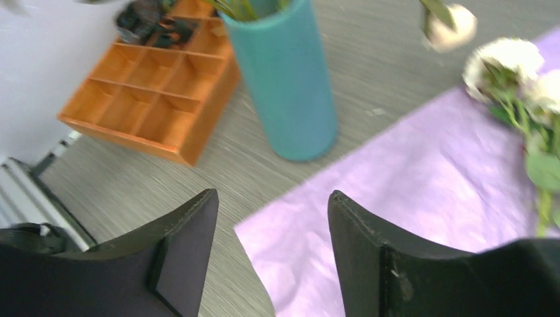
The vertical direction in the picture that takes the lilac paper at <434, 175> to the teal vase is up.
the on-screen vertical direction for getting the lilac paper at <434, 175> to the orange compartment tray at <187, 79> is up
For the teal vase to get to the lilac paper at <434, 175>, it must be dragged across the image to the right.
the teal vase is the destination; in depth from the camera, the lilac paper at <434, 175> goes closer
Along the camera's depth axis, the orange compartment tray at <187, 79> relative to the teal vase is farther.
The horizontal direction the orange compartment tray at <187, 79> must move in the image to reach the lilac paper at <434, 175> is right.
